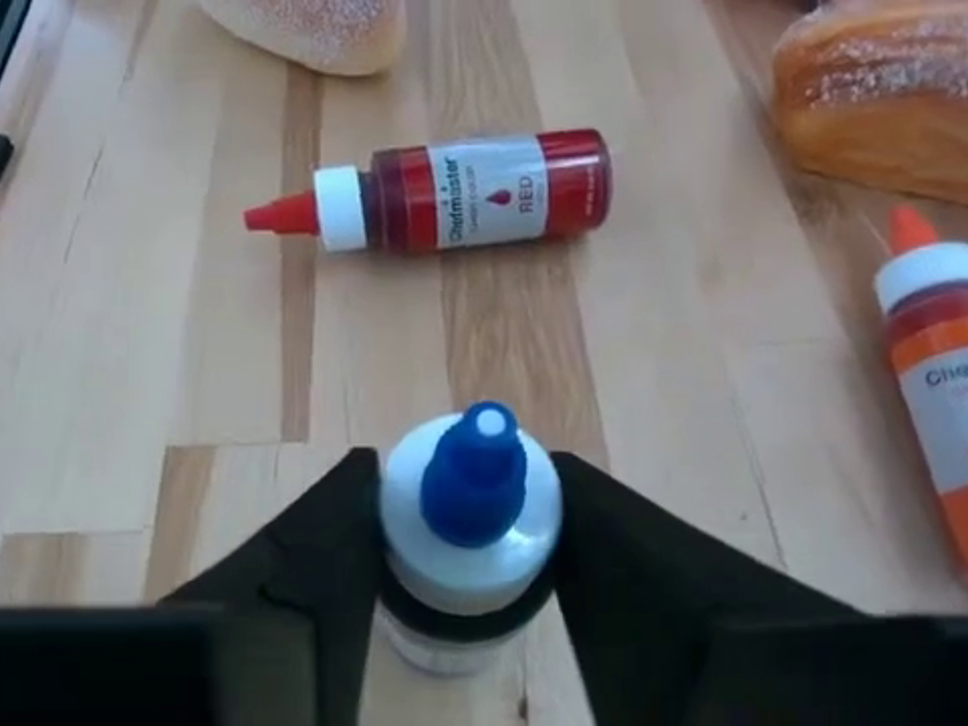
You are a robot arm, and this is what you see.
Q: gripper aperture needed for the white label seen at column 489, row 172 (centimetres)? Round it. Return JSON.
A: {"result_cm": 4}
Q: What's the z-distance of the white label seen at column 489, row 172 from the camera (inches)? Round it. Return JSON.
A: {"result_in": 8}
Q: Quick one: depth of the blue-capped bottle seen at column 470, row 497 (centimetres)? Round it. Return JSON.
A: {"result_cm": 8}
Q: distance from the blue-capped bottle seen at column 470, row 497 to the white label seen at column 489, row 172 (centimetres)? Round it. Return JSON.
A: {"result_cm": 15}
